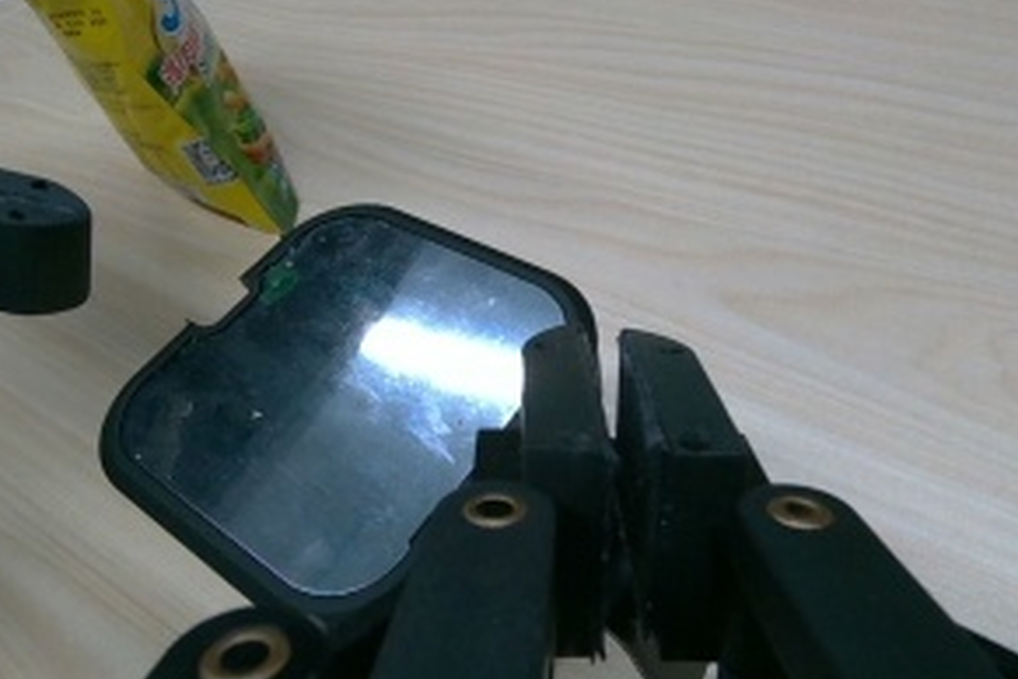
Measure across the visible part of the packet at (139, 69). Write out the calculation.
True size: about 4.4 cm
Edge pixels: (96, 100), (205, 23)
Apparent size = sqrt((205 - 96)^2 + (100 - 23)^2) = 133 px
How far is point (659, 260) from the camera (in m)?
0.255
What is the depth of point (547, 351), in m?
0.099
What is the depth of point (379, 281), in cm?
14.7
